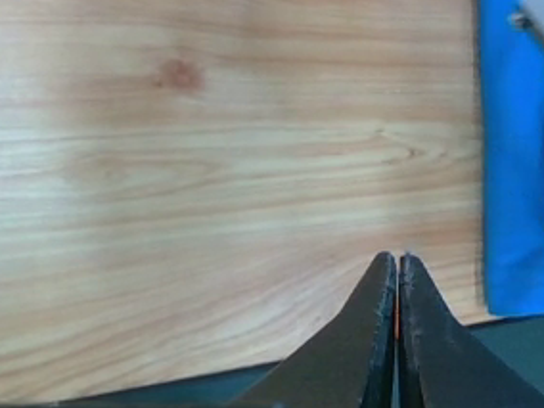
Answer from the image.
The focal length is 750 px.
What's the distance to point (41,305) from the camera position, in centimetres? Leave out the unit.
28.2

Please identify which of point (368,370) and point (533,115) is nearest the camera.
point (368,370)

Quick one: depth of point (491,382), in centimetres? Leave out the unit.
8.3

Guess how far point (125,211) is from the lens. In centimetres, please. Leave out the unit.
28.5

